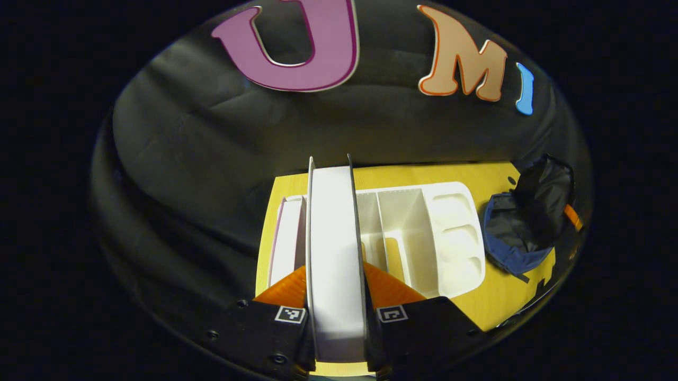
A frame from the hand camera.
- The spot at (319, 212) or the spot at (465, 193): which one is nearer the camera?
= spot at (319, 212)
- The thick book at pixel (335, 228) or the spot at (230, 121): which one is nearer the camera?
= thick book at pixel (335, 228)
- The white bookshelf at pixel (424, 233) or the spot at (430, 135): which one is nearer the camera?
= white bookshelf at pixel (424, 233)
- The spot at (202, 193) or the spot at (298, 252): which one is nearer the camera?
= spot at (298, 252)
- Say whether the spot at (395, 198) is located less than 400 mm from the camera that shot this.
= yep
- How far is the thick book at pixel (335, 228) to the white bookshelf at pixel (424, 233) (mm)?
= 207
